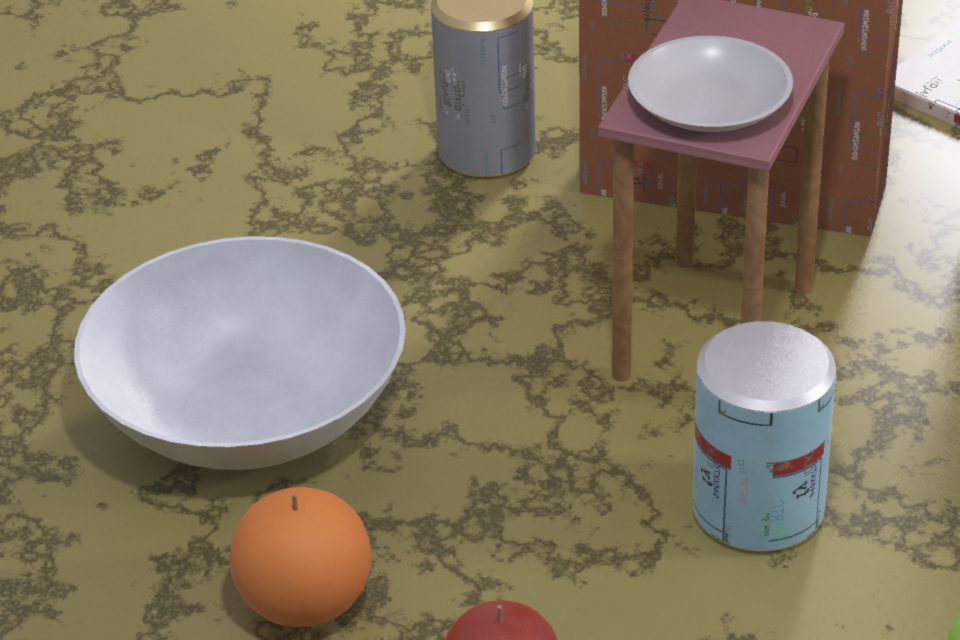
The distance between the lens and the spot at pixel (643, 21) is 1.51m.
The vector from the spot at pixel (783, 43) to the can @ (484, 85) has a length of 0.25m.
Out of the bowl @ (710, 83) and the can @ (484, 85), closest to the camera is the bowl.
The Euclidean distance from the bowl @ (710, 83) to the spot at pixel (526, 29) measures 0.24m.
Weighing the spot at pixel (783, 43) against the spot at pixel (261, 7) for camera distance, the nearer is the spot at pixel (783, 43).
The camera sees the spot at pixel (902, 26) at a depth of 1.76m.
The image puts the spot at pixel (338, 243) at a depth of 1.58m.
